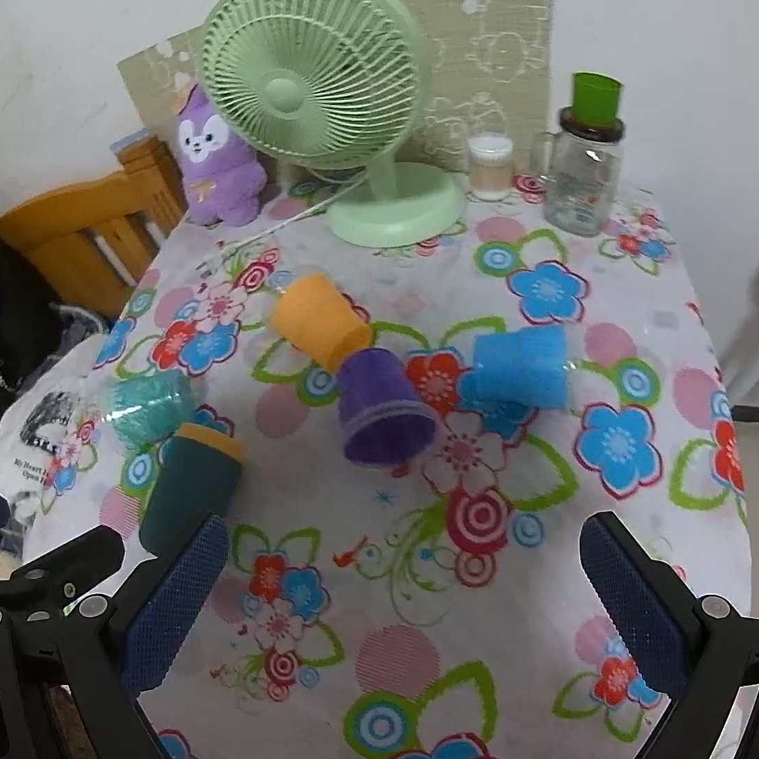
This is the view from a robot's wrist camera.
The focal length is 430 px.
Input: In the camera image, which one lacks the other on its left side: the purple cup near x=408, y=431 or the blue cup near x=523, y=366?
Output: The purple cup
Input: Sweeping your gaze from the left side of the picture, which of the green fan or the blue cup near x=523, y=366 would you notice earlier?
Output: The green fan
